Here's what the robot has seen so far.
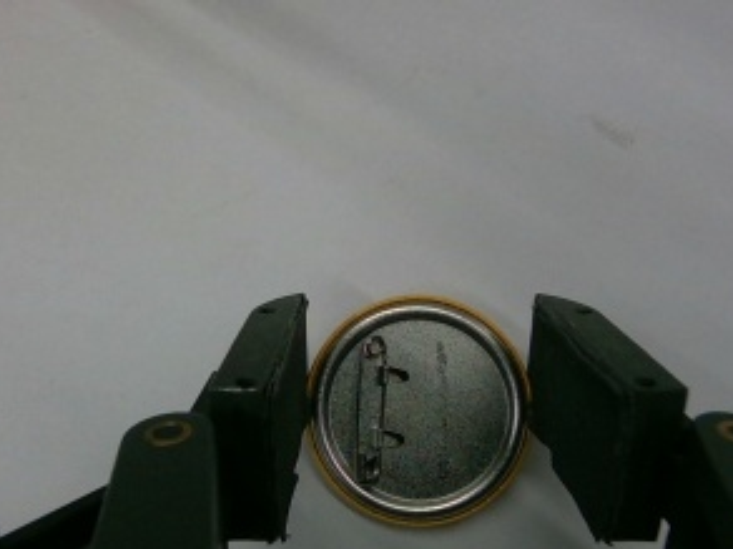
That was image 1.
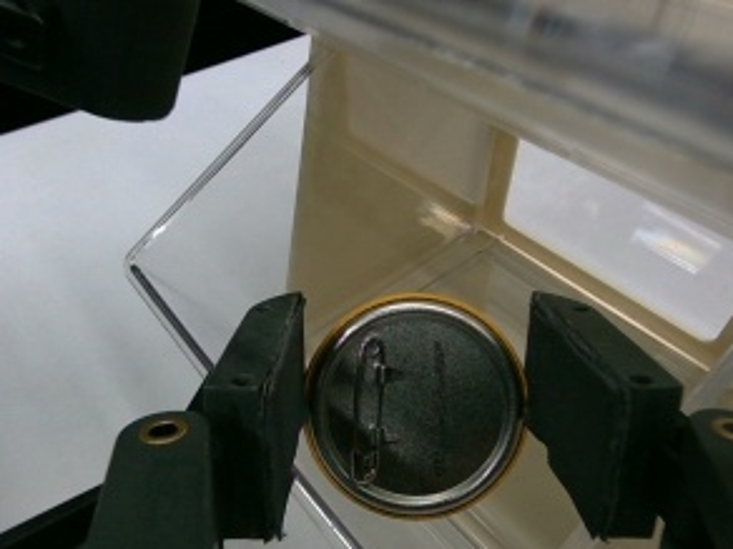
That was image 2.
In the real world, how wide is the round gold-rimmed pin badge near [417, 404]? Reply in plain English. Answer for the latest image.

Around 0.034 meters across.

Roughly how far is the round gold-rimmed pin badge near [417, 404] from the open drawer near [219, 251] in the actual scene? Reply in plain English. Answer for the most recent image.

approx 0.211 meters

